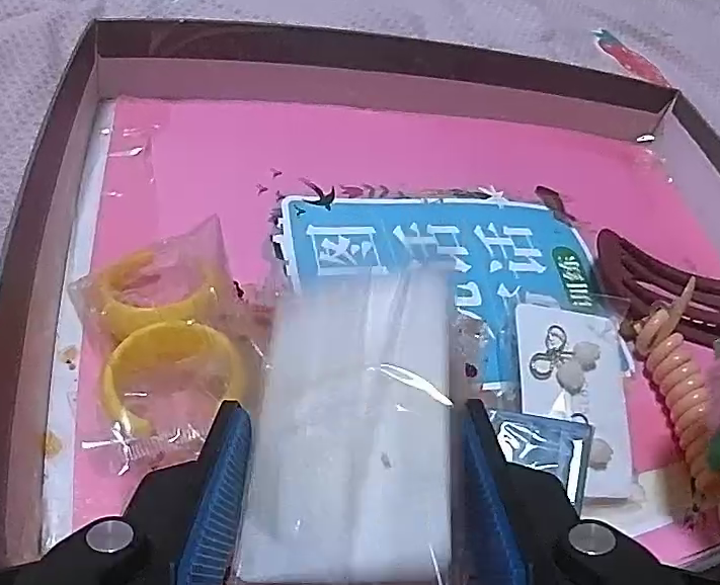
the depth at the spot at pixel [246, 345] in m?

Roughly 0.154 meters from the viewpoint.

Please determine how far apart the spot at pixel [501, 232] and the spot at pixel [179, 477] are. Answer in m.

About 0.176 meters.

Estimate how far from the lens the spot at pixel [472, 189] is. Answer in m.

The spot at pixel [472, 189] sits about 0.256 meters away.

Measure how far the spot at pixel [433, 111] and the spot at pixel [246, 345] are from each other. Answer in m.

It comes to 0.175 meters.

